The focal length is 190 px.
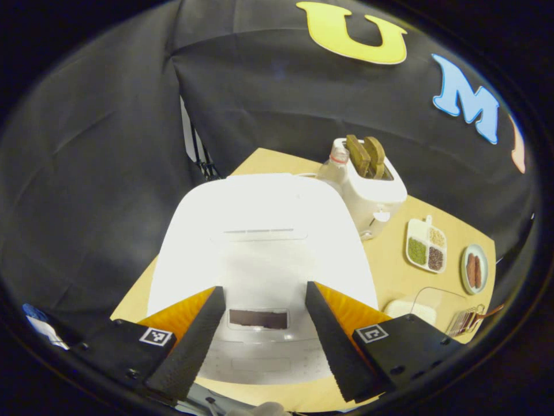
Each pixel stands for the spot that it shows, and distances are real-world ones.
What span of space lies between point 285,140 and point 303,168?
0.486ft

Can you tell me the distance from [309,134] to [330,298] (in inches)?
23.57

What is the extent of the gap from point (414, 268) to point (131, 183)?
0.977m

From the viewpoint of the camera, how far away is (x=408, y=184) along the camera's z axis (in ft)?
1.929

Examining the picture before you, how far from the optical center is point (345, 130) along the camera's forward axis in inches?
21.17

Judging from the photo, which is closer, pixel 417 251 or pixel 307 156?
pixel 417 251

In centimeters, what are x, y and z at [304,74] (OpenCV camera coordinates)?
(9.9, -46.8, 42.3)

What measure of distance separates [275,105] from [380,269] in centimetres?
63.4

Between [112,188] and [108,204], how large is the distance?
0.235 ft

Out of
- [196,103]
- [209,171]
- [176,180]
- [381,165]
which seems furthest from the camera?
[209,171]

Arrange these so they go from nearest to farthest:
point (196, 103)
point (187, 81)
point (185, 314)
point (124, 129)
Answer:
point (185, 314), point (124, 129), point (187, 81), point (196, 103)

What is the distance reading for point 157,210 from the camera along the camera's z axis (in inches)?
27.65

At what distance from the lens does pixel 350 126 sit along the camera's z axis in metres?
0.522

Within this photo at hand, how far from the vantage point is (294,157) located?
0.645 m

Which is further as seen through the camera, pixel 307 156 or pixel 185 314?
pixel 307 156

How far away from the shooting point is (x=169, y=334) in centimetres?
6.1

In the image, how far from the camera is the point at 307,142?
0.614m

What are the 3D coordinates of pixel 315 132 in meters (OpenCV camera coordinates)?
(0.138, -0.293, 0.577)

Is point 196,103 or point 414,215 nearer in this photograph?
point 414,215

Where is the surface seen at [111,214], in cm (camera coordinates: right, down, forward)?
(-63.2, 2.4, 49.7)

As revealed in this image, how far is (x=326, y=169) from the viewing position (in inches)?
13.02

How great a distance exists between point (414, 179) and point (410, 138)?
7.50 inches

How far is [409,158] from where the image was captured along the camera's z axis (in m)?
0.515
